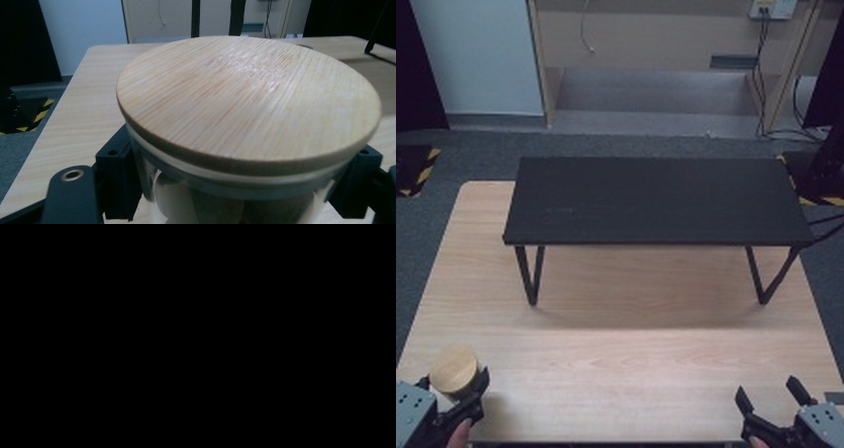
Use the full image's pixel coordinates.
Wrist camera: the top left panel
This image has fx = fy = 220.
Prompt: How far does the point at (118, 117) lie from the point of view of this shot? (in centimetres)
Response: 28.1cm

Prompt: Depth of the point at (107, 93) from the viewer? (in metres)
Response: 0.332m

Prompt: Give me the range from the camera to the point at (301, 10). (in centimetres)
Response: 166.3cm

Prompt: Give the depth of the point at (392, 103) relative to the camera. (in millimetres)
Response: 340mm

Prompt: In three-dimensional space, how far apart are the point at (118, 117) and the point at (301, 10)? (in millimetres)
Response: 1824mm

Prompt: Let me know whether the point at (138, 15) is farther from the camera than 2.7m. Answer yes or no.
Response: no

